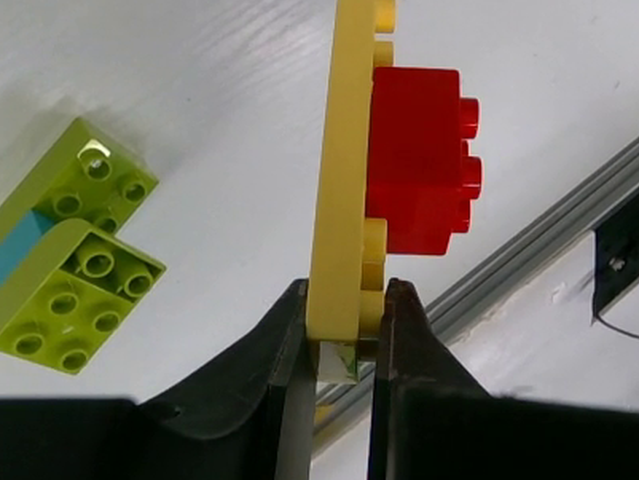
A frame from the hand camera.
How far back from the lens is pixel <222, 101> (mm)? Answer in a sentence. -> That's 252 mm.
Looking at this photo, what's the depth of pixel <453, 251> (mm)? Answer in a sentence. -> The depth is 385 mm.
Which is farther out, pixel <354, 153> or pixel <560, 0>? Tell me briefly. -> Pixel <560, 0>, by depth.
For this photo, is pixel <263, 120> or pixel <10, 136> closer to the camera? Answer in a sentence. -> Pixel <10, 136> sits closer.
